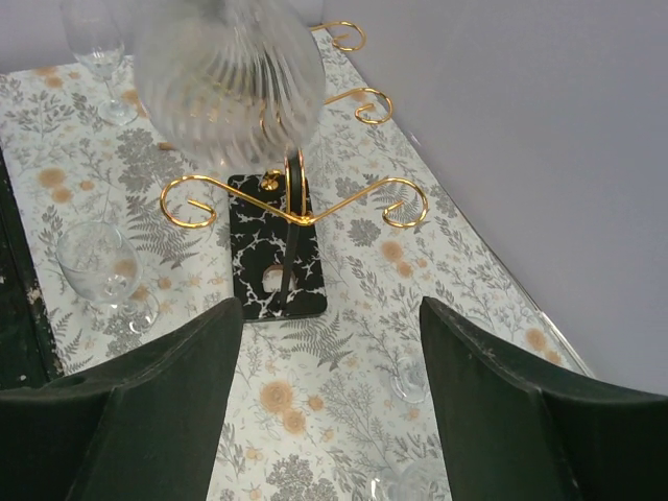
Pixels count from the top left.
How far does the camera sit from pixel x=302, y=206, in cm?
About 42.2 centimeters from the camera.

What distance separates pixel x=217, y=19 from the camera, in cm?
Roughly 25.2 centimeters.

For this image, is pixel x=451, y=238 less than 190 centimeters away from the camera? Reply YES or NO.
YES

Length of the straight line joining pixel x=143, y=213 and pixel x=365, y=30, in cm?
Roughly 60.3 centimeters.

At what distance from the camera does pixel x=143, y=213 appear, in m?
The depth is 0.661 meters.

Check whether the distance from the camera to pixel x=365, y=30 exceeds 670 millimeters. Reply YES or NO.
YES

